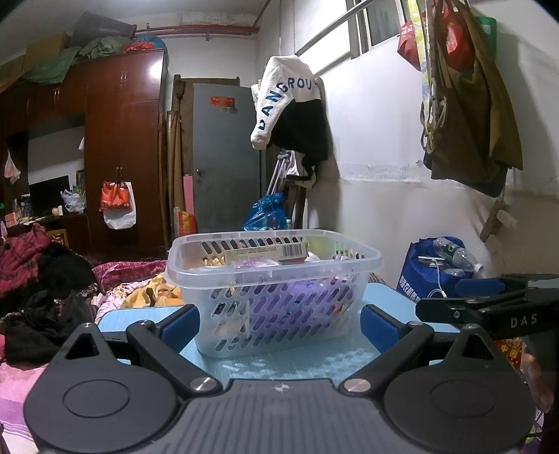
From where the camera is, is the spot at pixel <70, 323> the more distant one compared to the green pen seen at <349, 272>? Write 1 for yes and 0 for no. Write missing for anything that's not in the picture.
missing
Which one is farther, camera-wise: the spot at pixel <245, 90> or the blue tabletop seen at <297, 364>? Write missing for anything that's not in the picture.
the spot at pixel <245, 90>
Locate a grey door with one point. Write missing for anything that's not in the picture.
<226, 157>
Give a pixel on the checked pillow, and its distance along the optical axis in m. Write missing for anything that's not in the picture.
missing
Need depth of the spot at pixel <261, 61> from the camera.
2.36 m
